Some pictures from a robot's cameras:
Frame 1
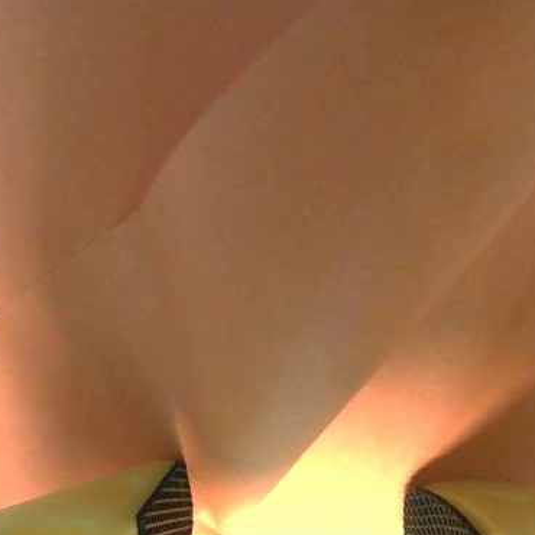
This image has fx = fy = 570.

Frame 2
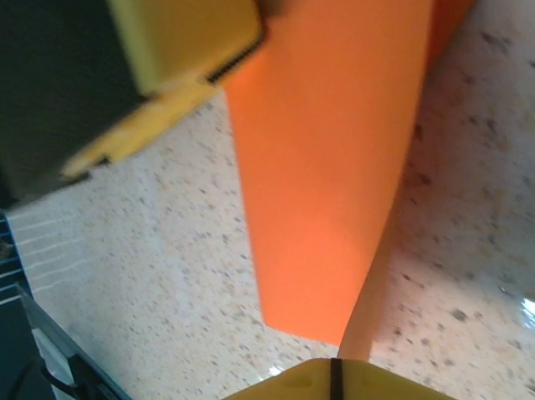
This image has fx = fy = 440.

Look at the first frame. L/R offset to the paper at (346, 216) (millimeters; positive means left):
-4
